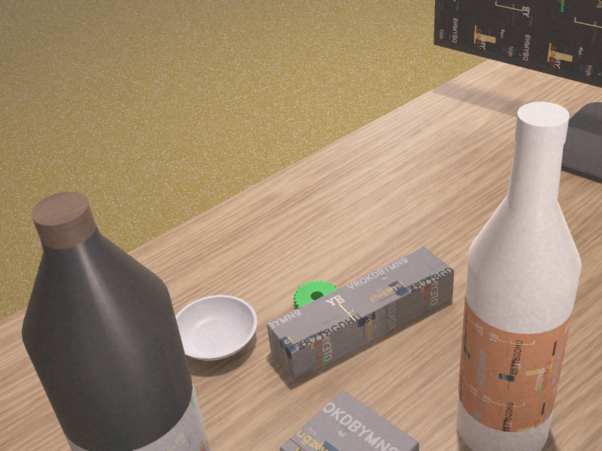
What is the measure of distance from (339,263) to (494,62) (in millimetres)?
519

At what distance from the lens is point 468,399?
590 mm

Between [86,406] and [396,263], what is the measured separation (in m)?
0.392

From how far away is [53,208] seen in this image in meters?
0.397

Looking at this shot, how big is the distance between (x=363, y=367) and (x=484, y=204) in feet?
0.939

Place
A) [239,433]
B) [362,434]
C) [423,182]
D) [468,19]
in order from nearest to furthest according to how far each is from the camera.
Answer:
[362,434], [239,433], [423,182], [468,19]

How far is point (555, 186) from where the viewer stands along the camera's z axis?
47.0cm

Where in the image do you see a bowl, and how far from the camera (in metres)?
(216, 327), 0.748 metres

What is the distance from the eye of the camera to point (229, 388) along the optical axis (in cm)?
69.1

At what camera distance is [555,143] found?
447 millimetres

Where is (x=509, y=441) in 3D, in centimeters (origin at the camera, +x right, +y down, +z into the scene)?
(16.4, 17.1, 58.9)

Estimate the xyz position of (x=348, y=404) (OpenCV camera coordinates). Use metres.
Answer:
(0.039, 0.151, 0.628)

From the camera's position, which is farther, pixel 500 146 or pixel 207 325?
pixel 500 146

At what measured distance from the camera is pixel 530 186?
0.467 meters

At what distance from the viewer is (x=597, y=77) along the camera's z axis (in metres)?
0.910

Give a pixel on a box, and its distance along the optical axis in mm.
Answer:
(360, 312), 699 mm

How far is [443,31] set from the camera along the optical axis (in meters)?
1.023

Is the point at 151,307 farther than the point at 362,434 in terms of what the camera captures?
No

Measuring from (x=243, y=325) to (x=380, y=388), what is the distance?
15.3 cm

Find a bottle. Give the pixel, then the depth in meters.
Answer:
(519,297), 0.495 meters
